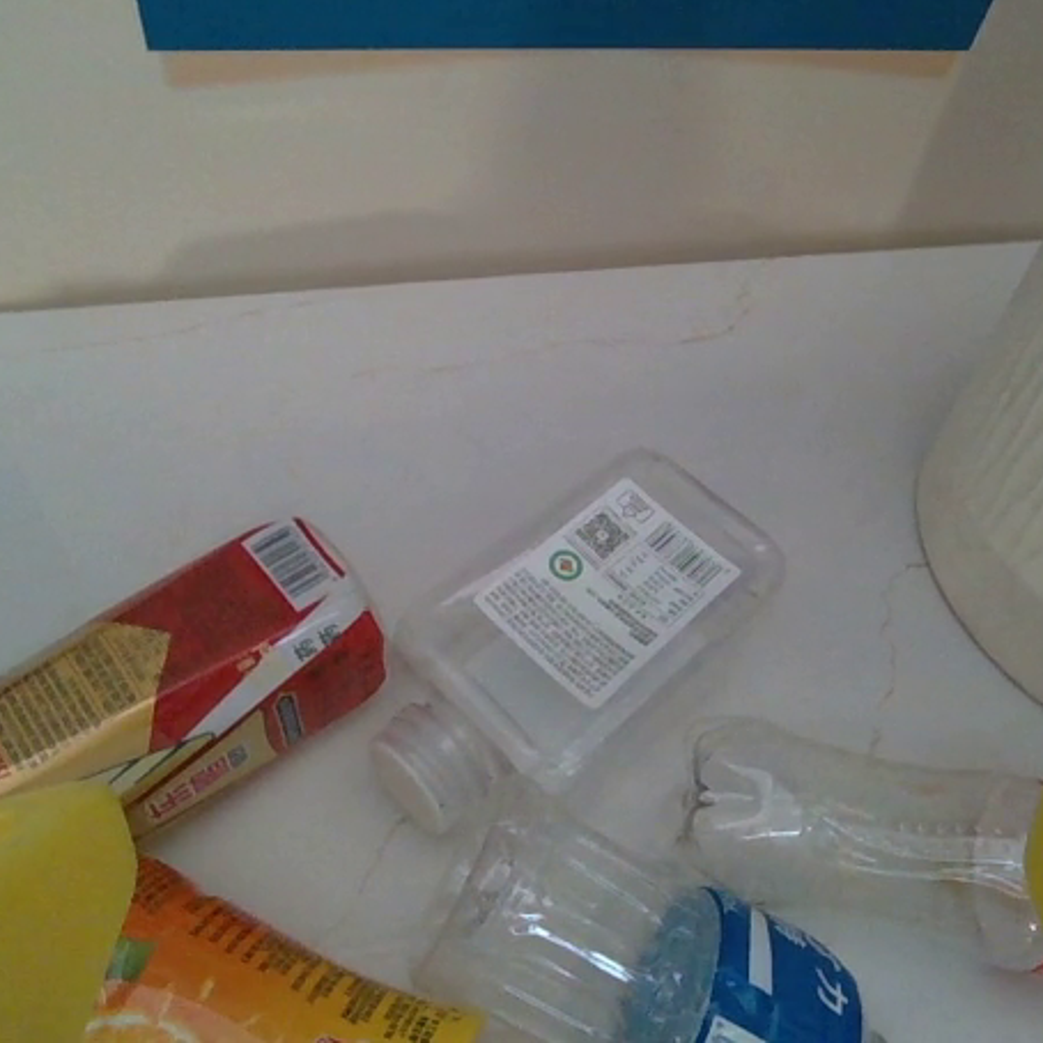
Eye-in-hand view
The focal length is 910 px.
A box must be placed so both the white label at x=600, y=596 and the blue label at x=779, y=991 are to its right in the image. Which one should it sit just beside, the blue label at x=779, y=991 or the white label at x=600, y=596?
the white label
One person says the white label at x=600, y=596 is left of the blue label at x=779, y=991 in the camera view; another says right. Which word did the mistaken person use: right or left?
right
